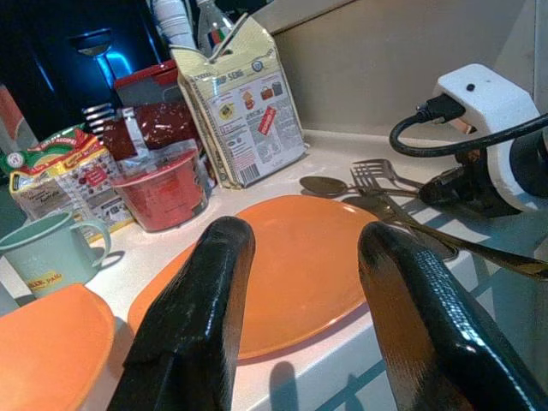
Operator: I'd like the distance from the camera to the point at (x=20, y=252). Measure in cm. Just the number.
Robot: 36.5
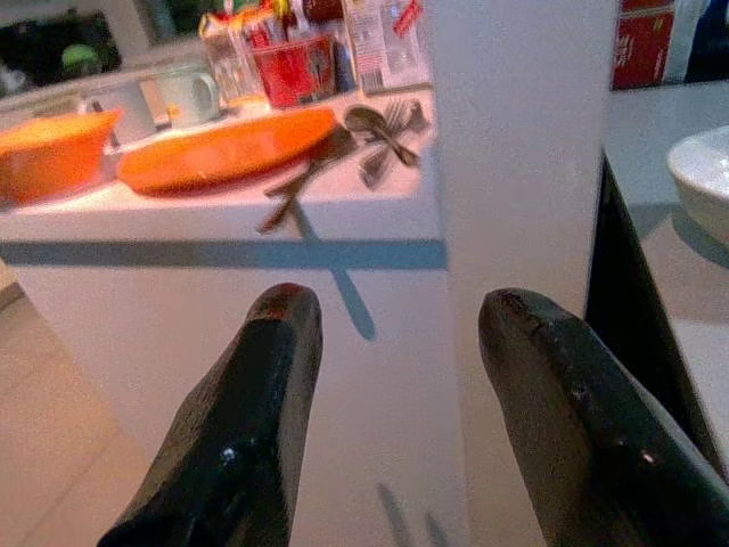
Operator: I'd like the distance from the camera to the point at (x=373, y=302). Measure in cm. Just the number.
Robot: 38.5
